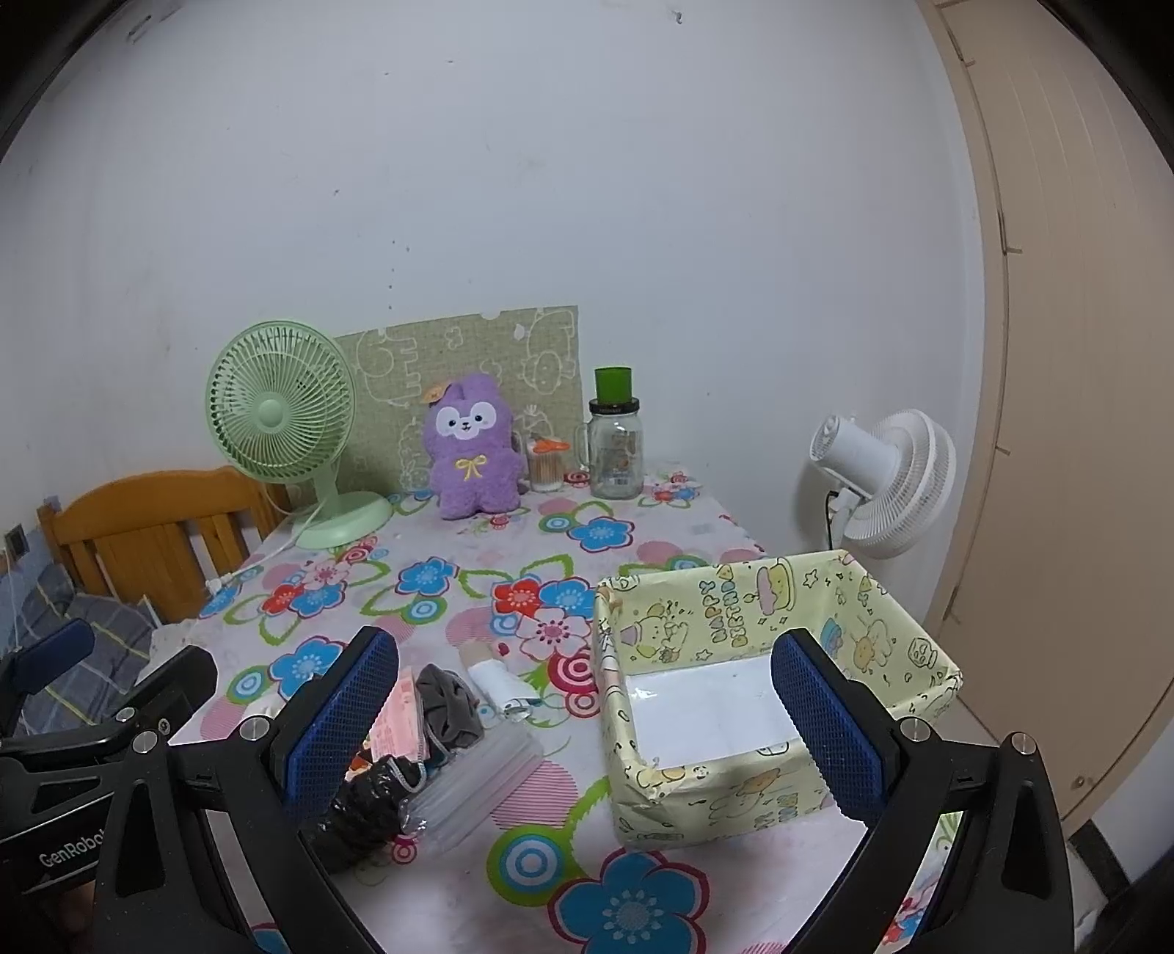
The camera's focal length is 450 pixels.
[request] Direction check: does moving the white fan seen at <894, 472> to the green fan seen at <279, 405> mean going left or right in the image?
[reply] left
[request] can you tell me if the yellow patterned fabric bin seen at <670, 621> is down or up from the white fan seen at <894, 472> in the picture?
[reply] down
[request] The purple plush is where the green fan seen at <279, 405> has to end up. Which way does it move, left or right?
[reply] right
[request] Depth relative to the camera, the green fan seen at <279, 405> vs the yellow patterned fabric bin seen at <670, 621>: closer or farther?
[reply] farther
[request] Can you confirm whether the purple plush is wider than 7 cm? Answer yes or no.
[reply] yes
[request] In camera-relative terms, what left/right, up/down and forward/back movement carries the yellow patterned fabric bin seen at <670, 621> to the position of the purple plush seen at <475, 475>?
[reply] left by 21.1 cm, up by 12.1 cm and forward by 31.4 cm
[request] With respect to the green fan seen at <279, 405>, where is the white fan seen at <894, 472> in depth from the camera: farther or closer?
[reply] farther
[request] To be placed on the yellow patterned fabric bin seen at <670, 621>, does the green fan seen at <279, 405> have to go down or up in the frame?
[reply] down
